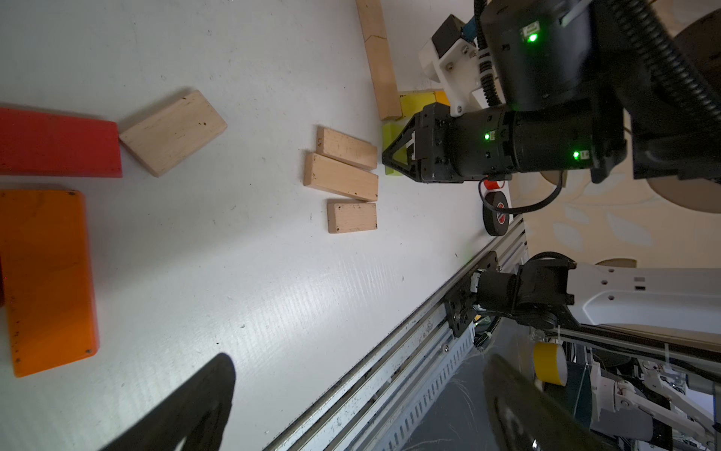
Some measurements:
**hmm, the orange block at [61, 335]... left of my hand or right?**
left

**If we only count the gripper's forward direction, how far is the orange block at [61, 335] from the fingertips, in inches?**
1.3

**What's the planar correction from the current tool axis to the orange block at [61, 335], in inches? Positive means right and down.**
[-6.3, 0.8]

